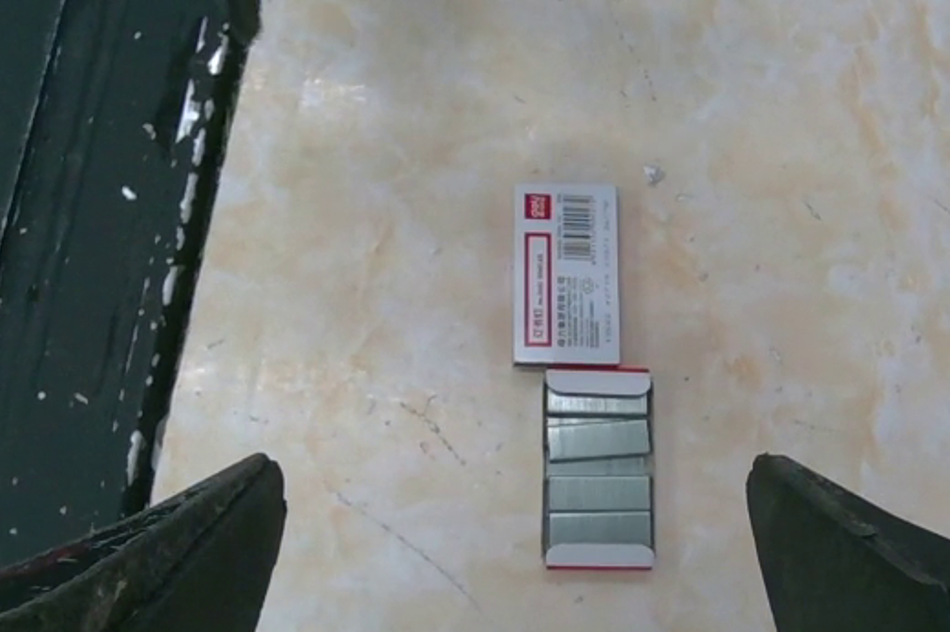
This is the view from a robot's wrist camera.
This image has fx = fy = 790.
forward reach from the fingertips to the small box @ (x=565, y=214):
15 cm
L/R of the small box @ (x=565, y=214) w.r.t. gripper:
right
